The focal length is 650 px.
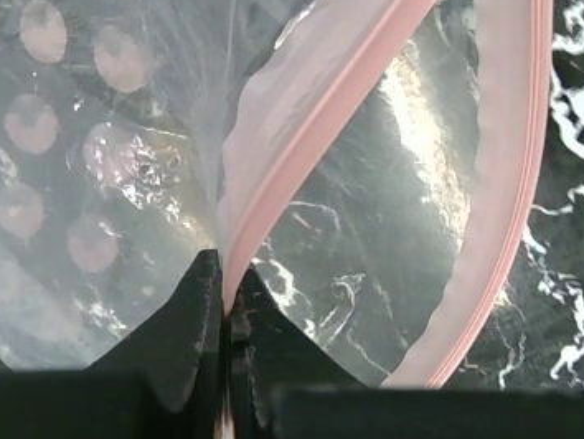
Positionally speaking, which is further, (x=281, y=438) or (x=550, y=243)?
(x=550, y=243)

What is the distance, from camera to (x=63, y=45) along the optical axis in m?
0.289

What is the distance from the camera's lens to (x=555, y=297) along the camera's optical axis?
33.5 cm

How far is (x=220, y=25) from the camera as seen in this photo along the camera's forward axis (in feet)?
0.951

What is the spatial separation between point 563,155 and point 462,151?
1.83 inches

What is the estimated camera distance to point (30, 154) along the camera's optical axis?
30.8cm

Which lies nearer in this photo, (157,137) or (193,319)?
(193,319)

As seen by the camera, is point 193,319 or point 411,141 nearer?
point 193,319

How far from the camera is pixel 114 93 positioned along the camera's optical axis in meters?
0.296

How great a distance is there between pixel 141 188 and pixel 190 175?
2.6cm

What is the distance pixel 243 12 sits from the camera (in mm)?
289

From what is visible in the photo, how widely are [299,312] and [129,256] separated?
93 millimetres

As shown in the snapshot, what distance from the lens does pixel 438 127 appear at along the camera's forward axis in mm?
309

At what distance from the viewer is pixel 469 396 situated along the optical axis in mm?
37

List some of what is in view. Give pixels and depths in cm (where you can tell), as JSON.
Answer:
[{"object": "zip-top bag", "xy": [20, 78], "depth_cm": 29.5}, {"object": "zipper", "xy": [368, 65]}]

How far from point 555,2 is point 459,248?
0.397ft

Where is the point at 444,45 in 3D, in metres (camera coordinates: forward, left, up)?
(0.297, -0.070, 0.080)

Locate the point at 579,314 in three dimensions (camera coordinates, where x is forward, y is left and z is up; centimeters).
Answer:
(33.7, -14.4, -4.7)
